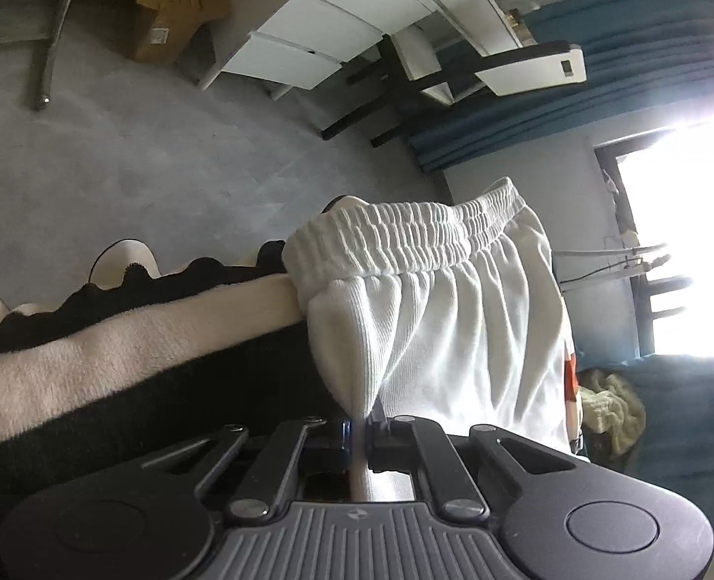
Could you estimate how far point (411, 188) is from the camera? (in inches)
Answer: Estimated at 67.2 inches.
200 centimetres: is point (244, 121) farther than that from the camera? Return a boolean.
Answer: False
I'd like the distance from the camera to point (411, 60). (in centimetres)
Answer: It's roughly 106.2 centimetres from the lens.
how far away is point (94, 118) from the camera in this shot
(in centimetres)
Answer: 68.6 centimetres from the camera.
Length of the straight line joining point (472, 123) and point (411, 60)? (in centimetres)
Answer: My estimate is 66.5 centimetres.
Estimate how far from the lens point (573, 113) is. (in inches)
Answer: Close to 53.9 inches.
